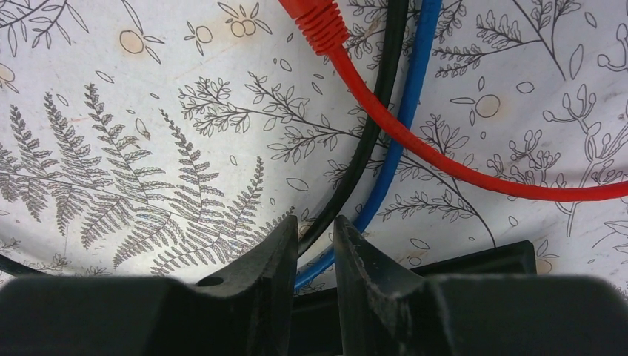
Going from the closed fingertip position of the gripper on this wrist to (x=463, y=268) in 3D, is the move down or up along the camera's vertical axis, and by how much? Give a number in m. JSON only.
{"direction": "down", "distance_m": 0.024}

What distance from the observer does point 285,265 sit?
0.097m

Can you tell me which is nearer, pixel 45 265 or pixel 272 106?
pixel 272 106

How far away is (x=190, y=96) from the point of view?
125 millimetres

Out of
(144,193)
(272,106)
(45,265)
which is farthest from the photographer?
(45,265)

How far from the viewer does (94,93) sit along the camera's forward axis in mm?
127

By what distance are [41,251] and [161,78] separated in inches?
5.09

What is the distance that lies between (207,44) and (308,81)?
1.51 inches

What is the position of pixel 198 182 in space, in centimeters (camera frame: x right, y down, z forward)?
(-5.4, 0.1, 14.5)

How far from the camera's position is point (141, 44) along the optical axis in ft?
0.382

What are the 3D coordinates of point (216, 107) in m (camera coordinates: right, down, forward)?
(-0.040, -0.029, 0.127)

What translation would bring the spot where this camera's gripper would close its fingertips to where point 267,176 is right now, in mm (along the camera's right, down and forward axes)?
(-21, -21, -8)

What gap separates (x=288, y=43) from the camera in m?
0.114

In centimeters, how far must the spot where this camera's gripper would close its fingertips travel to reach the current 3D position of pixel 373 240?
3.1

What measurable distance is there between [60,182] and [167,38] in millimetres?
91

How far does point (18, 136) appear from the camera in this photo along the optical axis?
13.8 cm

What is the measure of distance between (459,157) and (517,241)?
57mm

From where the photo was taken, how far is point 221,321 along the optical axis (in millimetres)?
46

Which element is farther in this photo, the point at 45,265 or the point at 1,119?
the point at 45,265

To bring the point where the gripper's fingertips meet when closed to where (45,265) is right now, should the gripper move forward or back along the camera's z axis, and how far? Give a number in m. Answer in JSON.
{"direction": "forward", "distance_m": 0.028}

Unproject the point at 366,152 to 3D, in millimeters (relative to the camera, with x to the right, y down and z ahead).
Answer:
(20, -12, 129)

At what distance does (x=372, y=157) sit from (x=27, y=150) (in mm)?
153

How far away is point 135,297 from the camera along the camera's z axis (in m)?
0.033

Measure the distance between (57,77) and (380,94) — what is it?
125 mm

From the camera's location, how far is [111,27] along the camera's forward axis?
0.114 m

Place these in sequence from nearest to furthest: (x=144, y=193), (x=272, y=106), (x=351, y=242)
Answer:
1. (x=351, y=242)
2. (x=272, y=106)
3. (x=144, y=193)

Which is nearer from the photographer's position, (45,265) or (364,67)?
(364,67)
